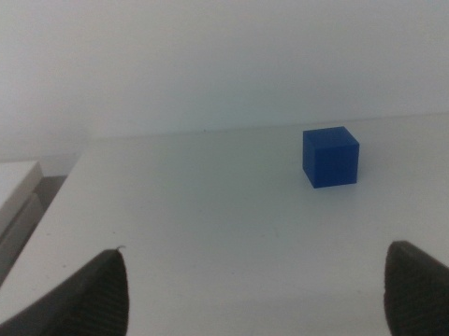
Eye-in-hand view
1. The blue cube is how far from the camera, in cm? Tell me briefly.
In camera coordinates, the blue cube has a depth of 45.4 cm.
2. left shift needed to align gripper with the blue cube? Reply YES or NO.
NO.
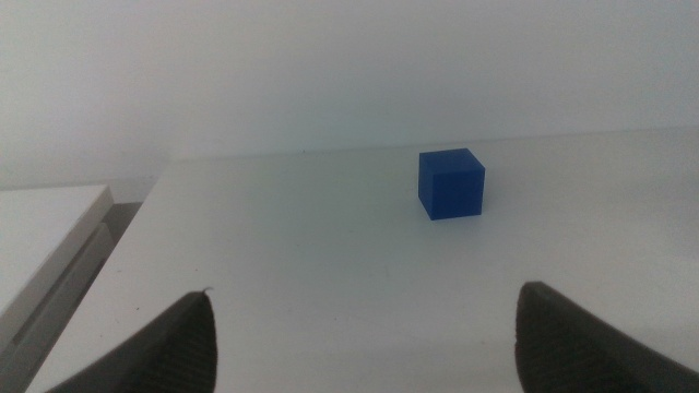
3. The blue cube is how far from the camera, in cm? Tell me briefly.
In camera coordinates, the blue cube has a depth of 45.0 cm.
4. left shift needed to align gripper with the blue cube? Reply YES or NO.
NO.
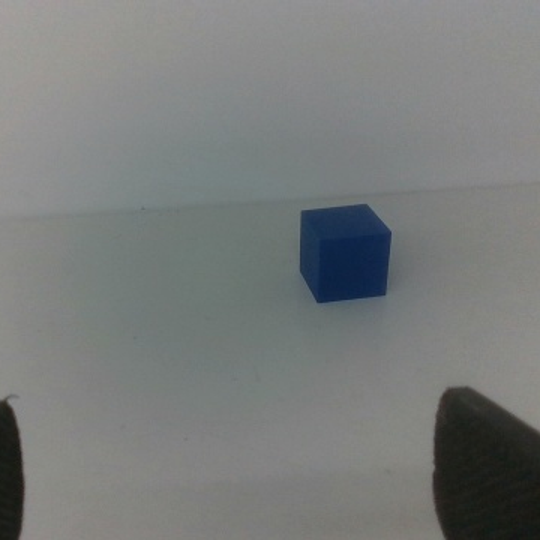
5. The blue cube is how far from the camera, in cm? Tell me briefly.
In camera coordinates, the blue cube has a depth of 45.0 cm.
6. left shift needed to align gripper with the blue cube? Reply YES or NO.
NO.
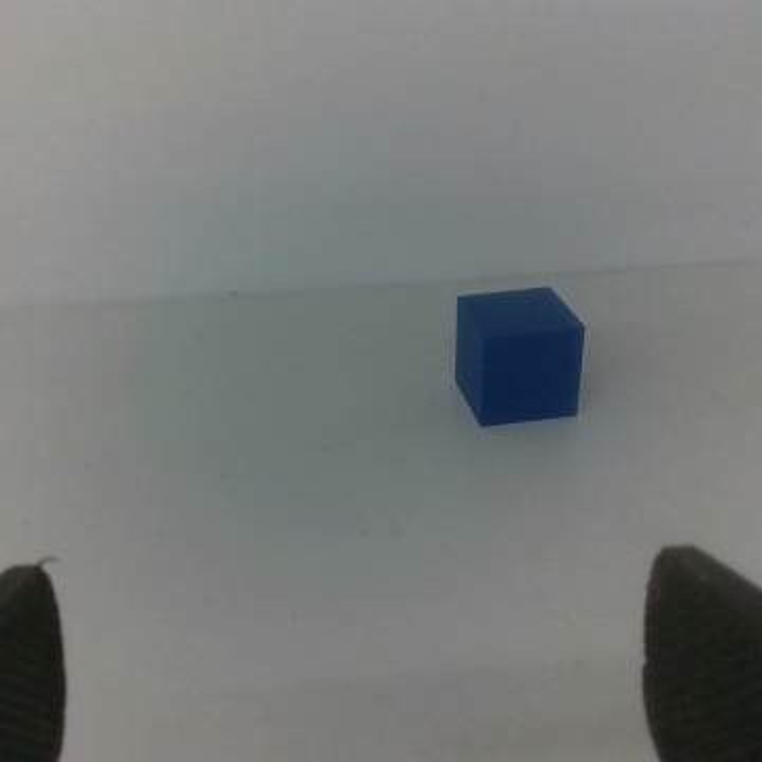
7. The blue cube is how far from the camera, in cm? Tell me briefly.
In camera coordinates, the blue cube has a depth of 45.4 cm.
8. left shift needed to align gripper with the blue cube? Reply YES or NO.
NO.
